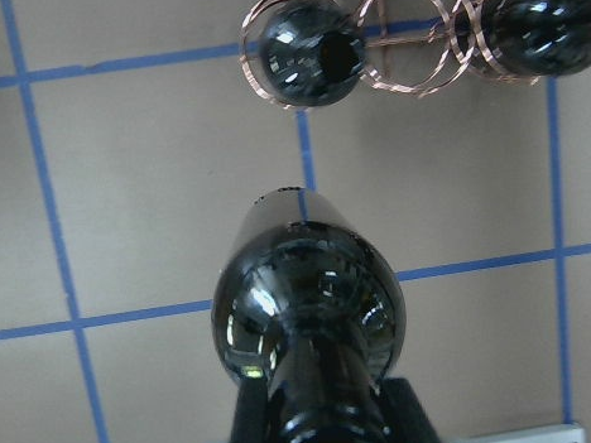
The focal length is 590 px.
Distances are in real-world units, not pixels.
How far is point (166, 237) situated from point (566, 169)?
393mm

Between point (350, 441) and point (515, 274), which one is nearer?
point (350, 441)

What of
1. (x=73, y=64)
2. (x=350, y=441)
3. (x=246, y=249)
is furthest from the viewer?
(x=73, y=64)

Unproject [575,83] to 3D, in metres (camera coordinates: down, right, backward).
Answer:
(-0.130, 0.264, -0.557)

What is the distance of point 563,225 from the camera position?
590 mm

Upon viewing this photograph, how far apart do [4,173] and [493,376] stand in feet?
1.722

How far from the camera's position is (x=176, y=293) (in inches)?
22.68

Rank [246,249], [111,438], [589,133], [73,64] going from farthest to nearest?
[111,438] > [589,133] > [73,64] > [246,249]

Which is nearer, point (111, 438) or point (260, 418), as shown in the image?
point (260, 418)

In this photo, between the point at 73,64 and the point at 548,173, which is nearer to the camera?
the point at 73,64

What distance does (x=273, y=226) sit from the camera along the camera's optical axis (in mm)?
238

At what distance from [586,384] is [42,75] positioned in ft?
2.052

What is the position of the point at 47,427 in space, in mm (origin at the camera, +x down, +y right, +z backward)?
(209, -252, -599)

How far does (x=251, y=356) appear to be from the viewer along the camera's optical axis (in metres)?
0.208

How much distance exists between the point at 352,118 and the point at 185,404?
334mm

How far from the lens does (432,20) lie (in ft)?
1.740

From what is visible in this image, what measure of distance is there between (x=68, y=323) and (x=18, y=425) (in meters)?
0.124

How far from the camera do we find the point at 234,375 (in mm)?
221

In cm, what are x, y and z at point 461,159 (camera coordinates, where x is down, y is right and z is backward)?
(-5.9, 15.9, -56.6)

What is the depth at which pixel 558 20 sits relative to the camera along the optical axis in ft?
1.216

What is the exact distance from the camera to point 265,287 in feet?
0.683

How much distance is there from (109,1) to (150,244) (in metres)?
0.224

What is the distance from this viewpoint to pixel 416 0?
0.525 m
